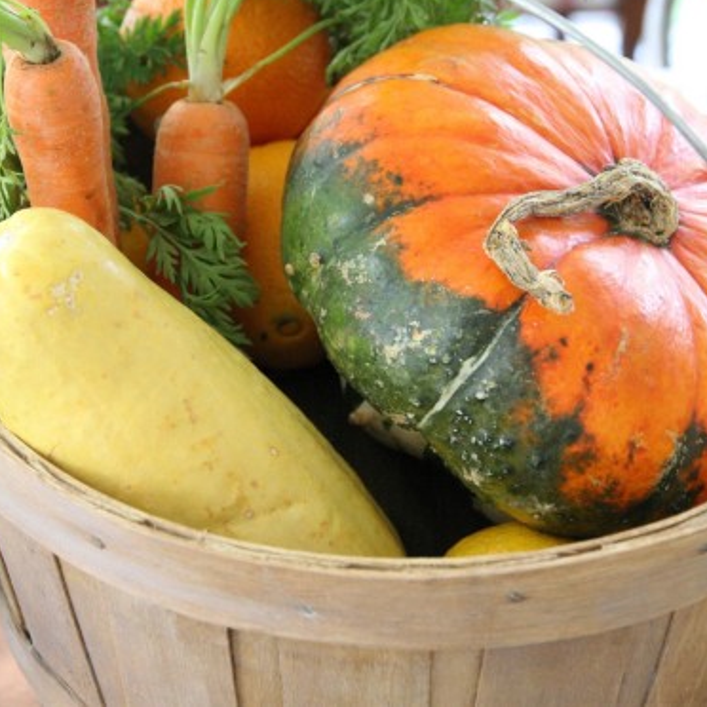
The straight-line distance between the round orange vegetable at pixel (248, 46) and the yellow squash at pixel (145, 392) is 0.204 meters.
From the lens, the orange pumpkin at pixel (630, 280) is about 0.619 meters away.
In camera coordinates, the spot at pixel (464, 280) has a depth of 0.616 meters.
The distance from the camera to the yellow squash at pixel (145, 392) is 0.614 meters.
